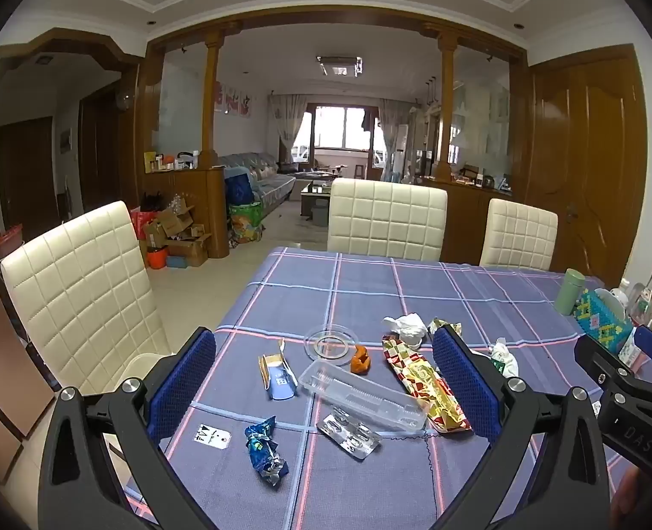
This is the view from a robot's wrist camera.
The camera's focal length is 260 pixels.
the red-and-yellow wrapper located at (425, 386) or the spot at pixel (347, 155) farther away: The spot at pixel (347, 155)
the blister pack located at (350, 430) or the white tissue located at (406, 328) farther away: The white tissue
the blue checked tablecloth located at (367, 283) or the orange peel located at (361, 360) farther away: The blue checked tablecloth
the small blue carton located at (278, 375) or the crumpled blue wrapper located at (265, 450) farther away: The small blue carton
